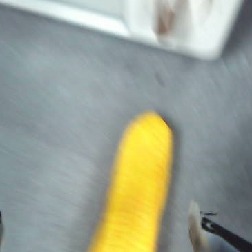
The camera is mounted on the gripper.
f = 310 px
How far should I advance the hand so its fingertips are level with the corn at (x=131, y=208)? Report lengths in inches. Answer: 2.5 in
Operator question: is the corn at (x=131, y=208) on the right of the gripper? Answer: yes
